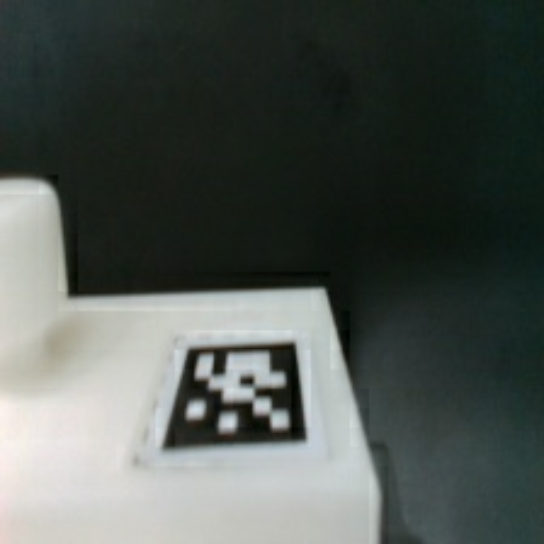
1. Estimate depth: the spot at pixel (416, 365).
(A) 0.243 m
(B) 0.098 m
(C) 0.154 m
B
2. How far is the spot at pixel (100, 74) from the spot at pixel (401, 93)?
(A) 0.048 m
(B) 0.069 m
B
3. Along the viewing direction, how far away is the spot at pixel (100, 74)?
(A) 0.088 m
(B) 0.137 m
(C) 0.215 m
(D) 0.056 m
A
